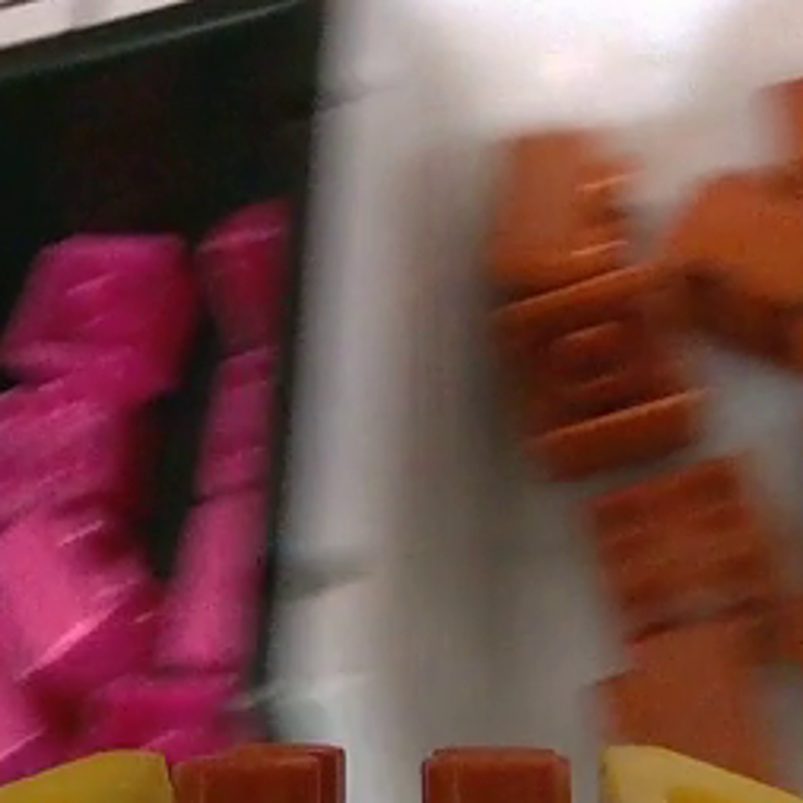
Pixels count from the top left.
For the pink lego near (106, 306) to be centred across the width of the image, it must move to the right.
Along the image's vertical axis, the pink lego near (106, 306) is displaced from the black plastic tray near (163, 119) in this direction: down.
